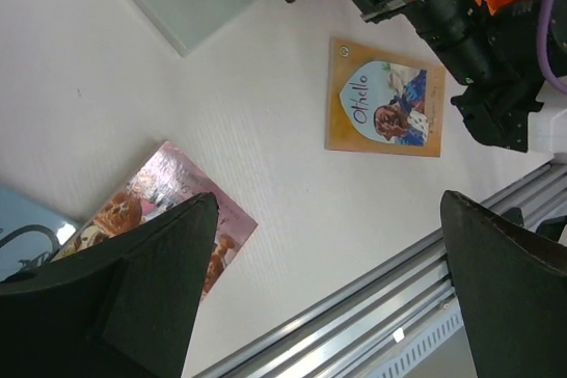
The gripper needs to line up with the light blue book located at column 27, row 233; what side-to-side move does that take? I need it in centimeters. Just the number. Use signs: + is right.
-22.0

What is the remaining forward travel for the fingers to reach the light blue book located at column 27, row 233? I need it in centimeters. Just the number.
6.0

